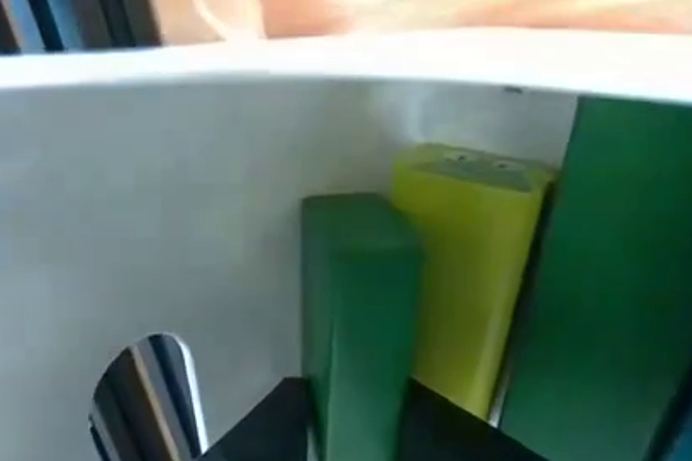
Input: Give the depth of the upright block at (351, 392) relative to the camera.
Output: ~8.9 centimetres.
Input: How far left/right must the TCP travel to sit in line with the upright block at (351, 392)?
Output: Left by 0.2 centimetres.
